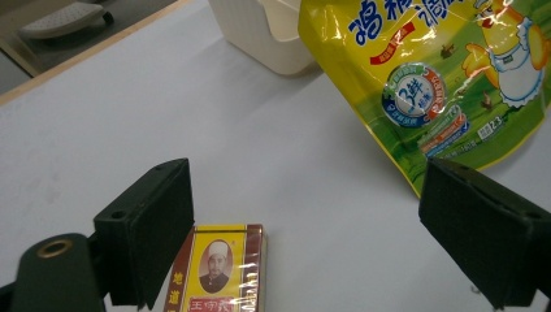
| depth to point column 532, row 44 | 180 millimetres. |
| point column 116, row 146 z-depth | 279 millimetres. |
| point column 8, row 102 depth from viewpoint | 364 millimetres. |
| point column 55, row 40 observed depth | 1553 millimetres. |
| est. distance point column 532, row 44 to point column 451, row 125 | 71 millimetres. |
